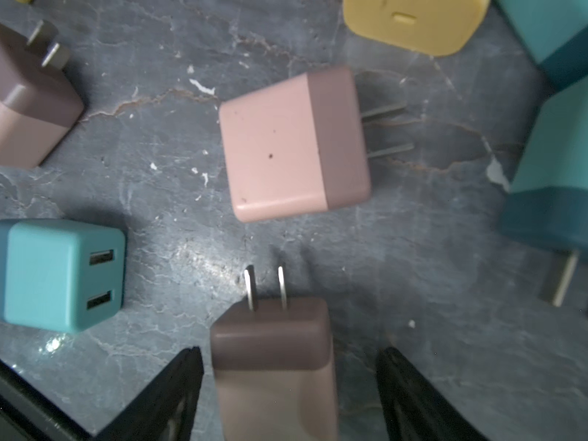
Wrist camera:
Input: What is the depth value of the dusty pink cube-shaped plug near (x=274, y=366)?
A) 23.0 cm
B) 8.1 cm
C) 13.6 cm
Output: B
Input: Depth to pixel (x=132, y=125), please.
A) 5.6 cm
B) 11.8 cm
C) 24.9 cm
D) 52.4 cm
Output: B
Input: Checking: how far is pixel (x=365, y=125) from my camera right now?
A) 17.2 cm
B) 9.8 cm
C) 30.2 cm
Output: B
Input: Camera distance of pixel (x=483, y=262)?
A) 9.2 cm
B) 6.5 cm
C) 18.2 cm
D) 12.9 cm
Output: A
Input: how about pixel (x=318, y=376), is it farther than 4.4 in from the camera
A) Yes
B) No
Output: B
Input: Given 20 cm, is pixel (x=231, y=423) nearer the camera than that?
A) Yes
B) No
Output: A
